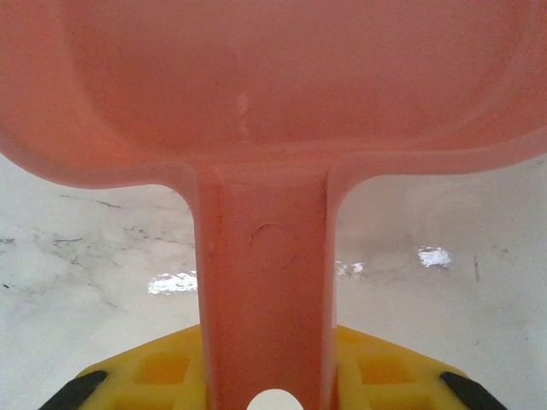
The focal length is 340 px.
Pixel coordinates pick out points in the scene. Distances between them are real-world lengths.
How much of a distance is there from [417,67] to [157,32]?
0.077 meters

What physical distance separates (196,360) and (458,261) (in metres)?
0.091

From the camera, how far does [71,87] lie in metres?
0.098

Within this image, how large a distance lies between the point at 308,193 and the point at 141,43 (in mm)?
76

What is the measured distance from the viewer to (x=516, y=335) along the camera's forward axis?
4.63 inches

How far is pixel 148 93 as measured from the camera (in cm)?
10.3

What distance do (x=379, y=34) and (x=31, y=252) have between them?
0.508 feet

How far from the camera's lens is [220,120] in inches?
4.05

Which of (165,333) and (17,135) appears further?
(165,333)

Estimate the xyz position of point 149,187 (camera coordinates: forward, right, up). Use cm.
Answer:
(12.2, -4.5, 0.7)

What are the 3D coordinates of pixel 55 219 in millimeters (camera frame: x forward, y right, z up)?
(132, -86, -4)

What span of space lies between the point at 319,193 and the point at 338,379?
3.6 centimetres

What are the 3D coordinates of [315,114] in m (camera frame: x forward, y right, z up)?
(0.100, 0.013, 0.028)

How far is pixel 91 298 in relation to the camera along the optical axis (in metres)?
0.143

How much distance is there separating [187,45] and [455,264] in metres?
0.111

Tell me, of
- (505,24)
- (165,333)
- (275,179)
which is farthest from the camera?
(165,333)

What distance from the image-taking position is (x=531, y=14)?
0.294 feet

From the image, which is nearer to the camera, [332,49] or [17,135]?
[17,135]

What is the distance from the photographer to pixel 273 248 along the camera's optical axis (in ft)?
0.216

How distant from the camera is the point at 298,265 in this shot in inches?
2.59

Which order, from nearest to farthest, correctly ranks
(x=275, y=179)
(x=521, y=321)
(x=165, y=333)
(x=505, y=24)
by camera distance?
(x=275, y=179) < (x=505, y=24) < (x=521, y=321) < (x=165, y=333)

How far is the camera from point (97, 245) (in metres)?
0.133

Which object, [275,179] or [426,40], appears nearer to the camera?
[275,179]
